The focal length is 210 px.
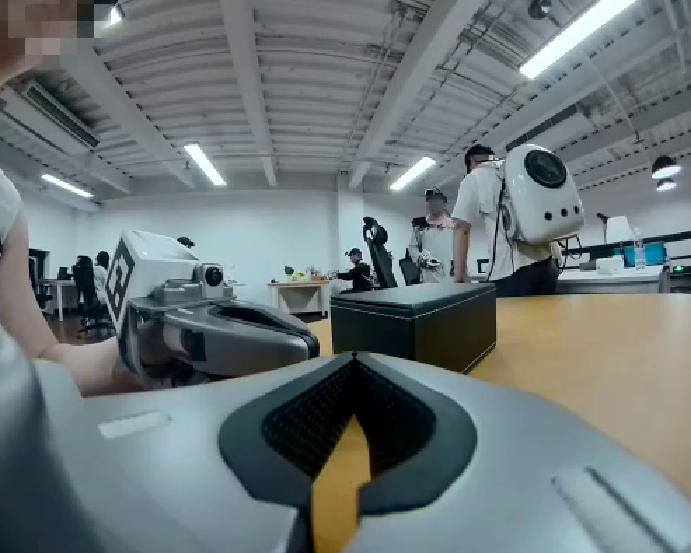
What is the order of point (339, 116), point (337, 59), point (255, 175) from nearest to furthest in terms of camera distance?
point (337, 59), point (339, 116), point (255, 175)

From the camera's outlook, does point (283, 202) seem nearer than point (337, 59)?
No

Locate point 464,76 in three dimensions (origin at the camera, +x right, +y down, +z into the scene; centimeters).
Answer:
(116.9, -197.6, 136.9)

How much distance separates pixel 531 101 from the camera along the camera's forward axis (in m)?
1.42

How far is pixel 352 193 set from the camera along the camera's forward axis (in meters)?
3.81

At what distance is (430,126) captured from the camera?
7.422 feet

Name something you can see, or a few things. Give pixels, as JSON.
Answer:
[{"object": "box", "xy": [416, 319]}]

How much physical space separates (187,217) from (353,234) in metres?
3.22

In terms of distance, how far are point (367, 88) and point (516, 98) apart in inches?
69.27

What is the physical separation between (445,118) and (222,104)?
107.19 inches

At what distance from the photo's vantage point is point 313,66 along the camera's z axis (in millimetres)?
1441

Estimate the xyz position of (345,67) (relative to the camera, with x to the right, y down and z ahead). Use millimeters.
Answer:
(-35, -1980, 1467)

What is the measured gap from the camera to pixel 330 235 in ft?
12.94

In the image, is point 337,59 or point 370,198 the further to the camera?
point 370,198

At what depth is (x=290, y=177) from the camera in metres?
3.74

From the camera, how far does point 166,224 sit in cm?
337.0

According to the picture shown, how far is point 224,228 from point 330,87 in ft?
9.83

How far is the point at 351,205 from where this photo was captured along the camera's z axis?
12.535 ft
